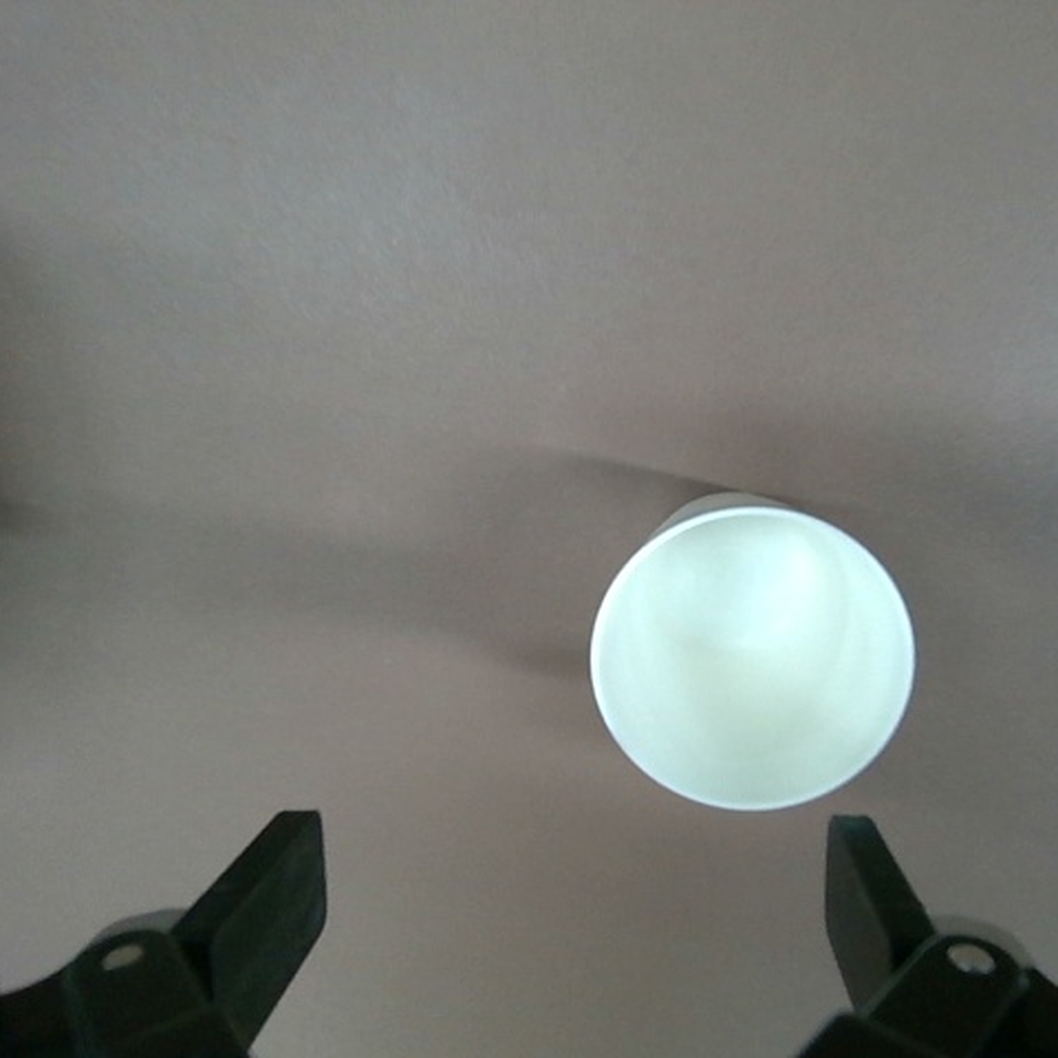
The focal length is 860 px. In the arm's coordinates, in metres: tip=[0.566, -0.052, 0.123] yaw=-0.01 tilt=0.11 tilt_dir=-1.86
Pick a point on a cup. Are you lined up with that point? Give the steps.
Cup: pixel (752, 655)
Going straight down, the gripper lands at: (609, 645)
Gap right in the image ~ 0.047 m
Gap up in the image ~ -0.001 m
Image right, in the arm's axes = (cos(yaw), sin(yaw)) = (cos(-0.01), sin(-0.01)) = (1.000, -0.010)
Image up, in the arm's axes = (-sin(yaw), cos(yaw)) = (0.010, 1.000)
Move = gap right * image right + gap up * image up = 0.047 * (1.000, -0.010) + (-0.001) * (0.010, 1.000) = (0.047, -0.001) m
New position = tip + move = (0.566, -0.052) + (0.047, -0.001) = (0.613, -0.053) m
Distance to move = sqrt(0.047**2 + (-0.001)**2) = 0.047 m
Lined up (within 0.02 m)? 0.047 >= 0.02, so no
